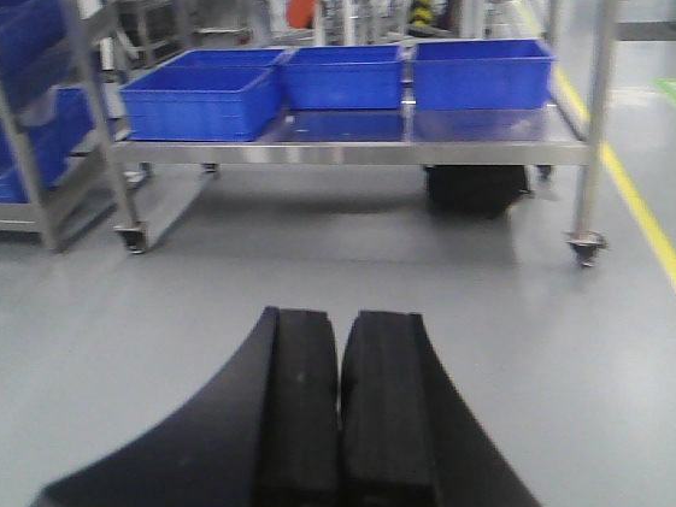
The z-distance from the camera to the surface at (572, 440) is 124 centimeters.
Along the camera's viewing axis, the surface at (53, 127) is 215 centimeters out.
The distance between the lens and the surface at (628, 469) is 117 centimeters.
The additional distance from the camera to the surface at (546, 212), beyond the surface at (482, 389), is 70 centimeters.
